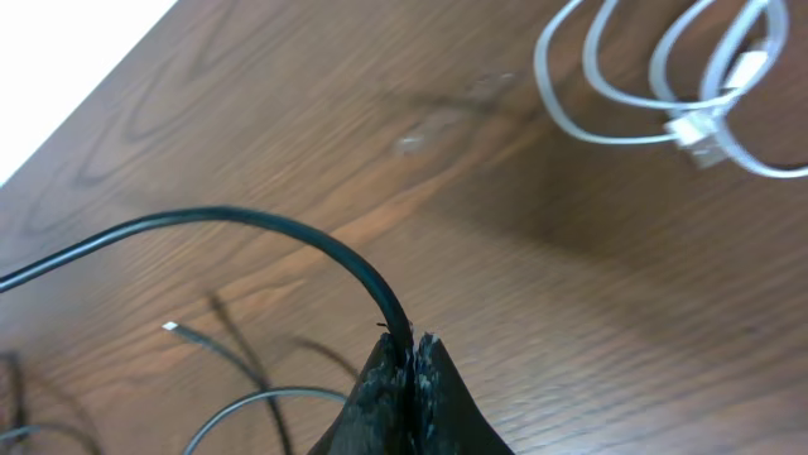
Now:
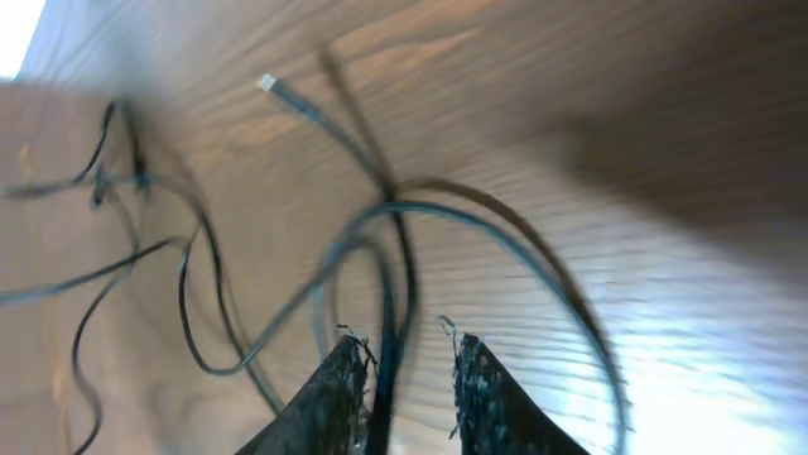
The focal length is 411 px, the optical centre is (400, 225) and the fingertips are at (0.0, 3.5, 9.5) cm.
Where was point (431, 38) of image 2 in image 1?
[280, 285]
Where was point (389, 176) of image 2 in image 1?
[266, 378]
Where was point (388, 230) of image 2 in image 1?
[265, 416]
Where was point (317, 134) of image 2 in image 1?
[210, 356]
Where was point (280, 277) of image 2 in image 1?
out of view
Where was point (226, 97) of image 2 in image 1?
[129, 338]
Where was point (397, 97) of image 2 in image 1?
[264, 322]
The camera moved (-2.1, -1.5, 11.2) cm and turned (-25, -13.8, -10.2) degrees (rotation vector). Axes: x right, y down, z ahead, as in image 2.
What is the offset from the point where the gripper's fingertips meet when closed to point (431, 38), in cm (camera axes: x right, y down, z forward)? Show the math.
Match in image 1: (280, 285)
Lens distortion: small
With the camera's turn undone = (280, 285) rotated by (25, 13.8, 10.2) degrees = (388, 89)
Disparity in y = 89 - 38 = 51 px
Pixels from centre = 89 - 225 = -136 px
Depth = (focal length * move down - pixels from centre * move ahead) / disparity = (411 * (-1.5) - (-136) * 11.2) / 51 = (-616.5 - (-1523.2)) / 51 = 906.7 / 51 = 17.8 cm
Right of the camera = (x - centre x) * depth / focal length = (431 - 400) * 17.8 / 411 = 1.3 cm
Down from the camera = (y - centre y) * depth / focal length = (38 - 225) * 17.8 / 411 = -8.1 cm
Offset = (right, down, depth) - fingertips = (1.3, -8.1, 17.8) - (0.0, 3.5, 9.5) = (1.3, -11.6, 8.3) cm
Would closing now pinch that exact spot? no
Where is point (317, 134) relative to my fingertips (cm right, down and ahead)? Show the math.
Match in image 1: (210, 356)
Lens distortion: small
With the camera's turn undone = (210, 356) rotated by (25, 13.8, 10.2) degrees = (321, 146)
Disparity in y = 146 - 134 = 12 px
Pixels from centre = 146 - 225 = -79 px
Depth = (focal length * move down - pixels from centre * move ahead) / disparity = (411 * (-1.5) - (-79) * 11.2) / 12 = (-616.5 - (-884.8)) / 12 = 268.3 / 12 = 22.4 cm
Right of the camera = (x - centre x) * depth / focal length = (317 - 400) * 22.4 / 411 = -4.5 cm
Down from the camera = (y - centre y) * depth / focal length = (134 - 225) * 22.4 / 411 = -5.0 cm
Offset = (right, down, depth) - fingertips = (-4.5, -5.0, 22.4) - (0.0, 3.5, 9.5) = (-4.5, -8.5, 12.9) cm
Would closing now pinch that exact spot? no
